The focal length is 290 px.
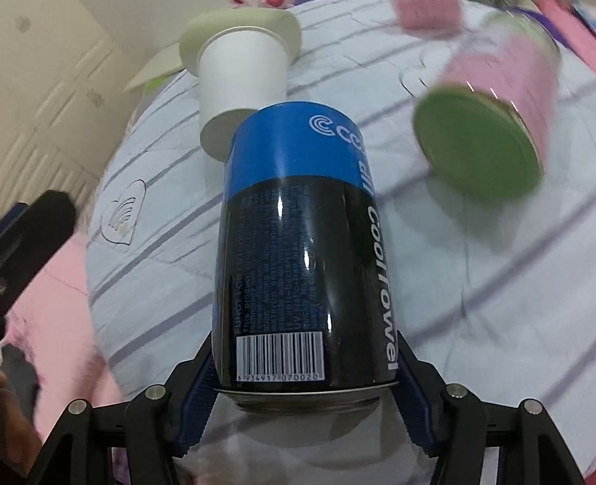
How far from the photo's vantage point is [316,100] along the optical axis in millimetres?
197

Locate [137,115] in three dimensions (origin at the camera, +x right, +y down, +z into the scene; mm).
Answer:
(-734, -594, 1075)

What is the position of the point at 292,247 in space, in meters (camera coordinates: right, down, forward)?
(-0.002, 0.002, 0.087)

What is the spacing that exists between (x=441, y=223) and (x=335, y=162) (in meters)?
0.07

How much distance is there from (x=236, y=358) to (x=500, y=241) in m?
0.12

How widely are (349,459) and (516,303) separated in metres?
0.10

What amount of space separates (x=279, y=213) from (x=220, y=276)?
3.0cm

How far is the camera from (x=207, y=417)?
0.08 metres

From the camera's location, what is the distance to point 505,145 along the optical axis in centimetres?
8.3

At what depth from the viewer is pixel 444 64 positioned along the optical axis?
0.580ft

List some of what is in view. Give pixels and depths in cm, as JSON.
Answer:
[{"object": "blue-and-black metal cup", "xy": [299, 242], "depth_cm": 8.7}]

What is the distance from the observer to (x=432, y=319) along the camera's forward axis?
111mm

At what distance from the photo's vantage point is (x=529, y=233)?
0.11 m

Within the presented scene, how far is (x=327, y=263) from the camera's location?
0.09 meters

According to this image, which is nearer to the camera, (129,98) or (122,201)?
(122,201)

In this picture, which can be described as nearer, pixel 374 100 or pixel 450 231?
pixel 450 231

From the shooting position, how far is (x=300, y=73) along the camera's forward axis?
222 millimetres

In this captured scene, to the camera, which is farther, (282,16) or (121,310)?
(282,16)
